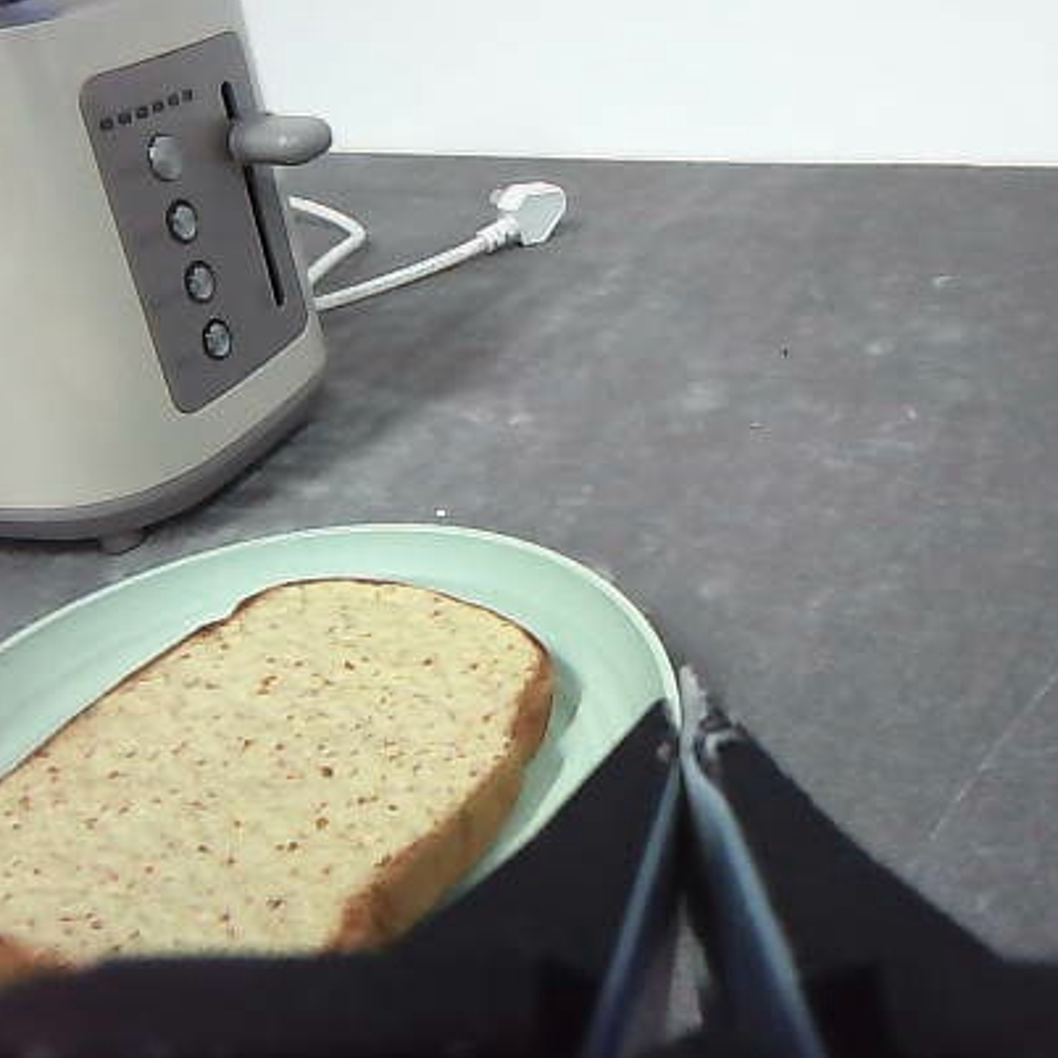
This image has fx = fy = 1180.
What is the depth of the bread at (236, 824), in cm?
26.8
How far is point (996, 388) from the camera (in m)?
0.48
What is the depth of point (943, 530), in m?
0.39
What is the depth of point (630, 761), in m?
0.11
